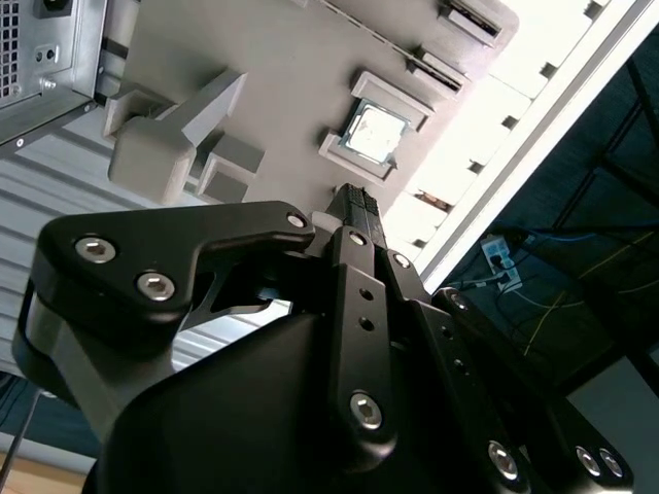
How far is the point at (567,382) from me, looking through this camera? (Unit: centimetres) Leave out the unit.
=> 162.1
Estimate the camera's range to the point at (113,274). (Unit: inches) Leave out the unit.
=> 2.7
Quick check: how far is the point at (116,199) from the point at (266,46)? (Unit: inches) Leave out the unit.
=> 7.2
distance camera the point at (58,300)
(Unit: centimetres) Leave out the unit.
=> 6.9
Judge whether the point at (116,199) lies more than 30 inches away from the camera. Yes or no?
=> No
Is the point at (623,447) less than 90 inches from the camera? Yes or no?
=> Yes
